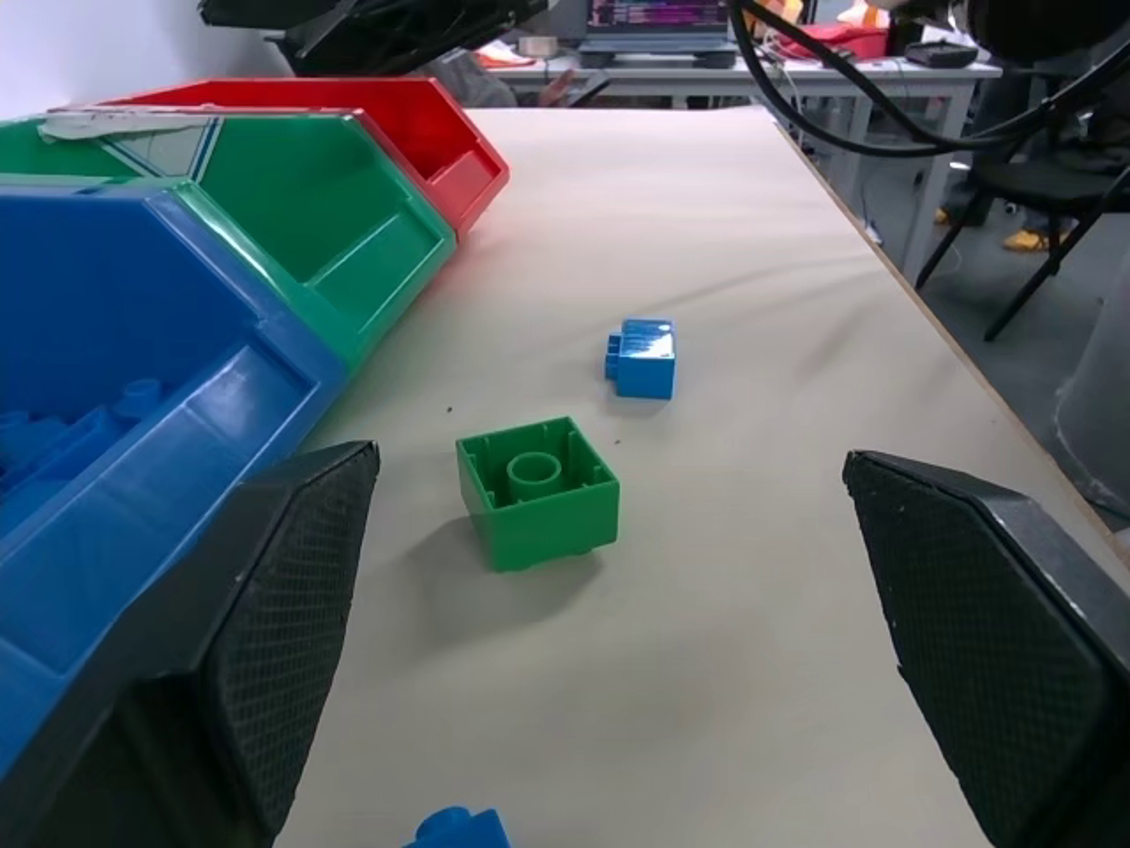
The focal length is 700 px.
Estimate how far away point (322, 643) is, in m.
0.08
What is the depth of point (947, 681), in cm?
7.6
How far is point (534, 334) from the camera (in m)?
0.28
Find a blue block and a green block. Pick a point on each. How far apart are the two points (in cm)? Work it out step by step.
Blue block: at (641, 352), depth ≈ 24.1 cm
Green block: at (539, 490), depth ≈ 16.9 cm
Offset in the image plane ≈ 5.3 cm
Depth offset = 24.1 − 16.9 = 7.2 cm
Total distance = √(offset in the image plane² + depth offset²) = √(5.3² + 7.2²) = 8.9 cm
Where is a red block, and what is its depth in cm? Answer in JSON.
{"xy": [414, 119], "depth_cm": 38.4}
